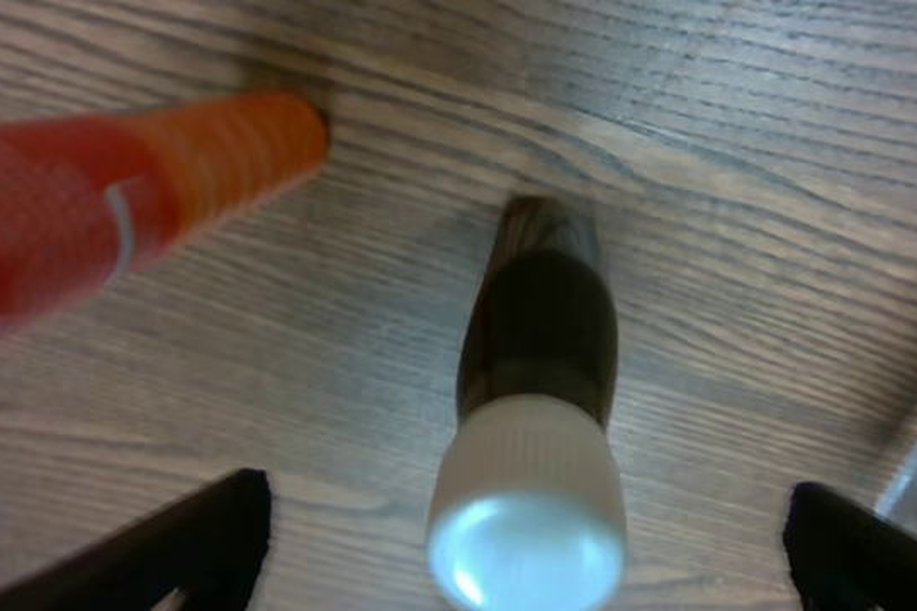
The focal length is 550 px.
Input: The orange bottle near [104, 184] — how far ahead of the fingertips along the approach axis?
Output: 1.6 centimeters
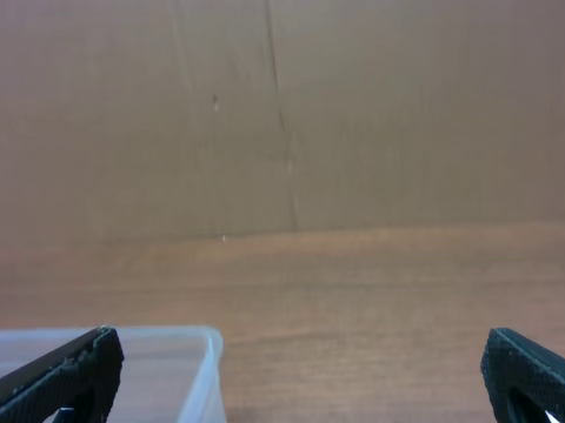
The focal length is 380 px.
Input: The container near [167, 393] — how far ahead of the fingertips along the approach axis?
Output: 16.2 centimeters
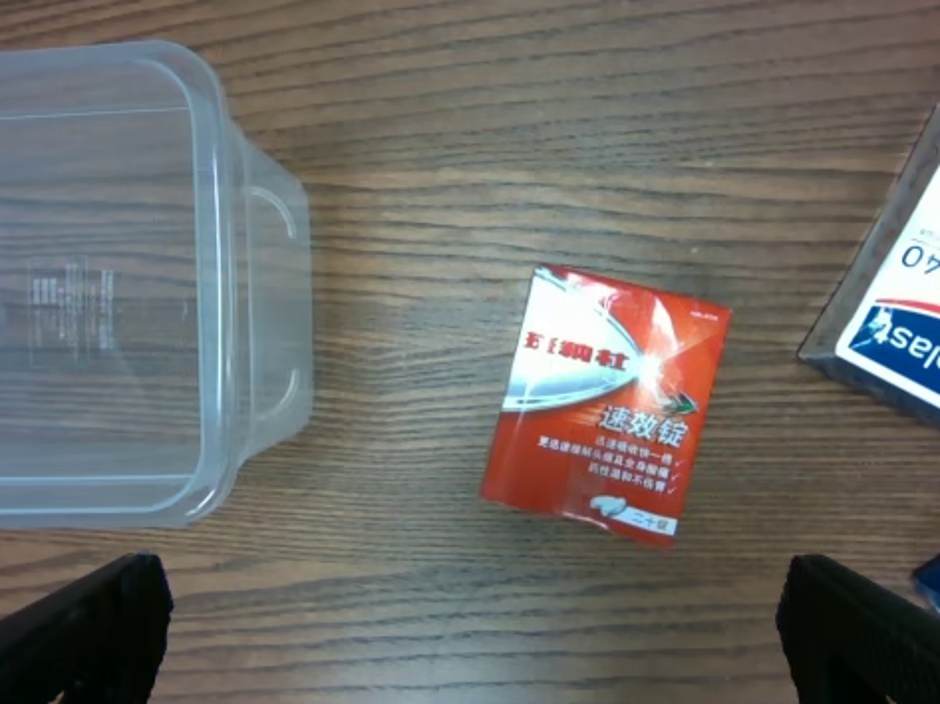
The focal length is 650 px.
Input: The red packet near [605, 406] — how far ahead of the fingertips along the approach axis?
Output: 12.7 centimeters
